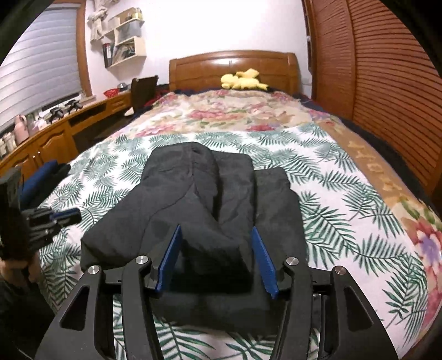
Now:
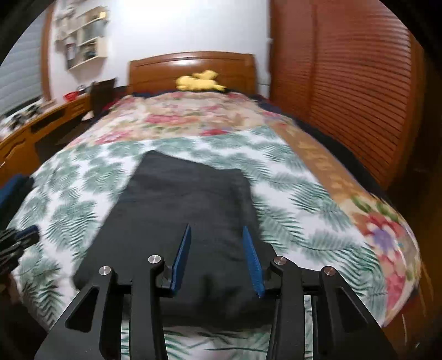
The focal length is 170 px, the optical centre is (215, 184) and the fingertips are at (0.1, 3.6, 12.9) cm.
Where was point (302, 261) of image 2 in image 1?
[354, 269]
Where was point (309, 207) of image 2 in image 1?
[361, 210]
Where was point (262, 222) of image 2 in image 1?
[313, 223]
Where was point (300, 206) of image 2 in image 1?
[353, 207]
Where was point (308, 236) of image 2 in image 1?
[361, 241]
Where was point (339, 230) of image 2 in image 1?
[391, 236]
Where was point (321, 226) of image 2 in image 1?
[373, 230]
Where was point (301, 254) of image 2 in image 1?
[354, 261]
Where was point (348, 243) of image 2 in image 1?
[400, 251]
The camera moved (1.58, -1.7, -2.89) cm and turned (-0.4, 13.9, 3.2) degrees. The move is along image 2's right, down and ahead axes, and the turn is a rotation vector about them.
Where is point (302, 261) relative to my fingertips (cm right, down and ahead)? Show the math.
In image 1: (354, 269)
Lens distortion: too large to triangulate
Estimated depth ≈ 21.9 cm
Right of the camera ≈ 13.4 cm
Down from the camera ≈ 12.0 cm
Offset = (right, down, depth) - fingertips = (13.4, 12.0, 21.9) - (0.1, 3.6, 12.9) = (13.3, 8.4, 9.0) cm
Would the fingertips close on that exact spot? no
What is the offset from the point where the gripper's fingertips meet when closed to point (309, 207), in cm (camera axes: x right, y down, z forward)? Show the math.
In image 1: (361, 210)
Lens distortion: too large to triangulate
Estimated depth ≈ 30.9 cm
Right of the camera ≈ 19.1 cm
Down from the camera ≈ 4.9 cm
Offset = (right, down, depth) - fingertips = (19.1, 4.9, 30.9) - (0.1, 3.6, 12.9) = (19.0, 1.3, 18.0) cm
Would the fingertips close on that exact spot? no
